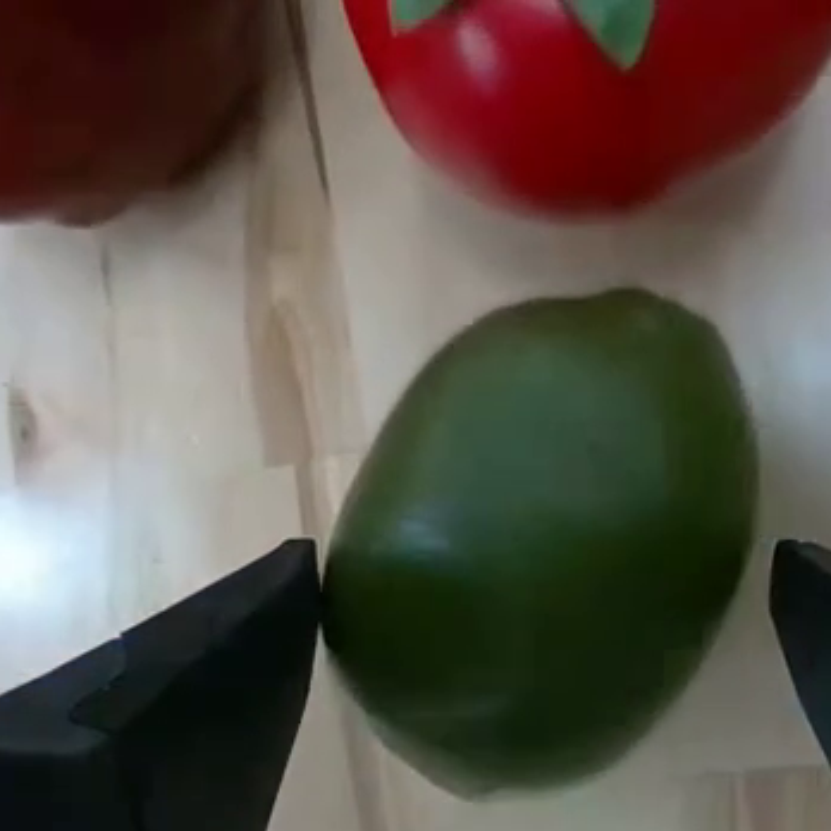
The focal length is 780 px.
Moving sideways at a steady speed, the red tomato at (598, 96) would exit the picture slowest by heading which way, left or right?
Left
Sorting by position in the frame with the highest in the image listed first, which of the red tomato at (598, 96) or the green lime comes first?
The red tomato
